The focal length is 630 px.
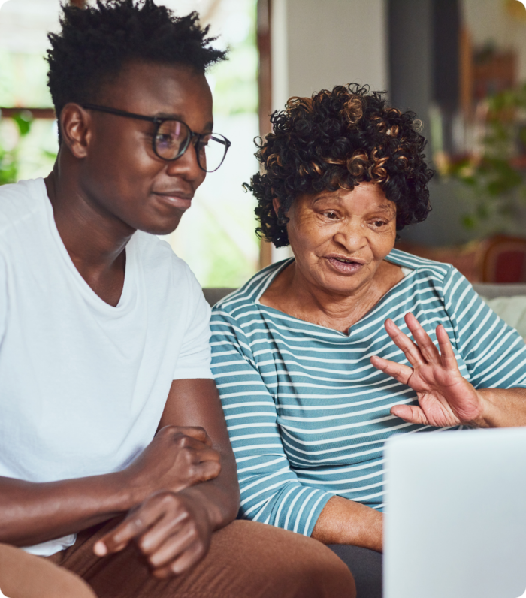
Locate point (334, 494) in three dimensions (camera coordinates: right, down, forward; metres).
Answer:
(0.14, 0.38, 1.24)

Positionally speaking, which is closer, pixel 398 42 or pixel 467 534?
pixel 467 534

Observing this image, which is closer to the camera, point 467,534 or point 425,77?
point 467,534

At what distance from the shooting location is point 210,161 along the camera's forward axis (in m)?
1.08

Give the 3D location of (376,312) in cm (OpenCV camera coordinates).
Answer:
(24, 3, 133)

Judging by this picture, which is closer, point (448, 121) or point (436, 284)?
point (436, 284)

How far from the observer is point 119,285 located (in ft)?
3.61

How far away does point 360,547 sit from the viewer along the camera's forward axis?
115 centimetres

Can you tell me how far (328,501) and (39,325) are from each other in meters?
0.62

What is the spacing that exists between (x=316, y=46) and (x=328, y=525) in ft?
10.8

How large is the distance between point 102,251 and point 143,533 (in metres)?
0.46

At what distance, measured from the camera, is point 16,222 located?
3.14 feet

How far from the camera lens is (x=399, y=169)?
4.06 ft

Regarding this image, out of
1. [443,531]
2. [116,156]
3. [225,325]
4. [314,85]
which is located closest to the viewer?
[443,531]

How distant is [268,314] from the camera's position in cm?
134

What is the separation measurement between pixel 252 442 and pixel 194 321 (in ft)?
0.86

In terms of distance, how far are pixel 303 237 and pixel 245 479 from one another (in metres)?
0.49

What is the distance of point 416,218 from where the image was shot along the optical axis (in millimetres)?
1385

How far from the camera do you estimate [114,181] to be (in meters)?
0.95

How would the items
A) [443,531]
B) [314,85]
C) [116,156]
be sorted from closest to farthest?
[443,531], [116,156], [314,85]

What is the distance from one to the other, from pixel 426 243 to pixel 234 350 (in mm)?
3544

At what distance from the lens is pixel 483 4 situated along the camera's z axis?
13.6ft

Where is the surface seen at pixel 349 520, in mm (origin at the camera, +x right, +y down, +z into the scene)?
(159, 405, 1163)
